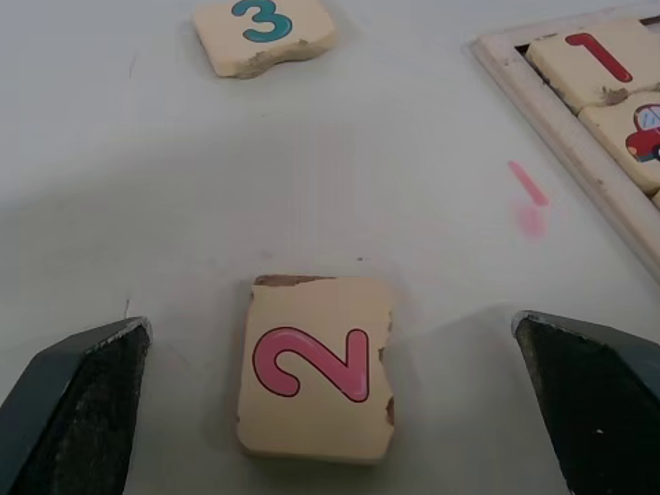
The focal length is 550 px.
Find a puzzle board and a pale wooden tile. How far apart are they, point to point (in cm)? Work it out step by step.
Puzzle board: pixel (637, 181), depth ≈ 12.5 cm
Pale wooden tile: pixel (316, 400), depth ≈ 9.6 cm
Offset in the image plane ≈ 8.8 cm
Depth offset = 12.5 - 9.6 = 2.9 cm
Straight-line distance = sqrt(offset in the image plane^2 + depth offset^2) = sqrt(8.8^2 + 2.9^2) = 9.3 cm
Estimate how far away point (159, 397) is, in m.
0.099
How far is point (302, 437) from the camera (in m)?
0.093
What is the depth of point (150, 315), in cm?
10.8
